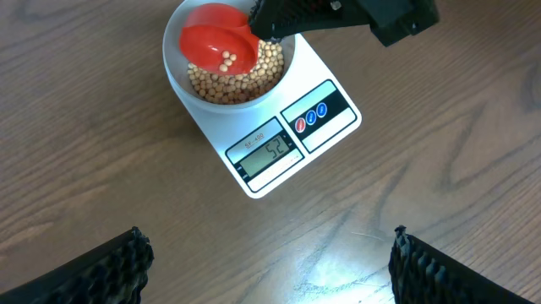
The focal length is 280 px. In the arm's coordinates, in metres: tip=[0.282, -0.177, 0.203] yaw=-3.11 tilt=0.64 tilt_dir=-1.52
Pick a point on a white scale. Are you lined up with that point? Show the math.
White scale: pixel (269, 134)
Spot straight below the gripper: (274, 217)
Offset right in the image ≈ -0.006 m
Offset up in the image ≈ 0.087 m
Image right, in the arm's axes = (cos(yaw), sin(yaw)) = (cos(-3.11), sin(-3.11)) = (-1.000, -0.032)
Image up, in the arm's axes = (-sin(yaw), cos(yaw)) = (0.032, -1.000)
Move = offset right * image right + offset up * image up = -0.006 * (-1.000, -0.032) + 0.087 * (0.032, -1.000) = (0.009, -0.087) m
Goal = tip + move = (0.282, -0.177) + (0.009, -0.087) = (0.291, -0.264) m
Length of the move = sqrt(0.009^2 + (-0.087)^2) = 0.087 m
Lined up (within 0.02 m)? 0.087 >= 0.02, so no
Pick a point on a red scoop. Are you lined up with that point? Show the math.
Red scoop: pixel (216, 32)
Spot straight below the gripper: (274, 217)
Offset right in the image ≈ -0.045 m
Offset up in the image ≈ 0.147 m
Image right, in the arm's axes = (cos(yaw), sin(yaw)) = (cos(-3.11), sin(-3.11)) = (-1.000, -0.032)
Image up, in the arm's axes = (-sin(yaw), cos(yaw)) = (0.032, -1.000)
Move = offset right * image right + offset up * image up = -0.045 * (-1.000, -0.032) + 0.147 * (0.032, -1.000) = (0.050, -0.146) m
Goal = tip + move = (0.282, -0.177) + (0.050, -0.146) = (0.332, -0.323) m
Length of the move = sqrt(0.050^2 + (-0.146)^2) = 0.154 m
Lined up (within 0.02 m)? 0.154 >= 0.02, so no
